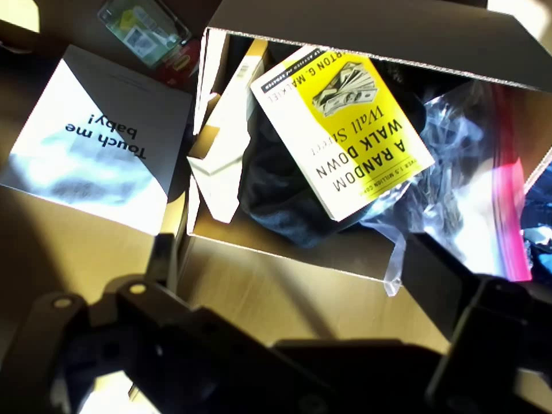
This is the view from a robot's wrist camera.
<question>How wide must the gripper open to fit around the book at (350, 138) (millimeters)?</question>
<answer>About 139 mm.</answer>
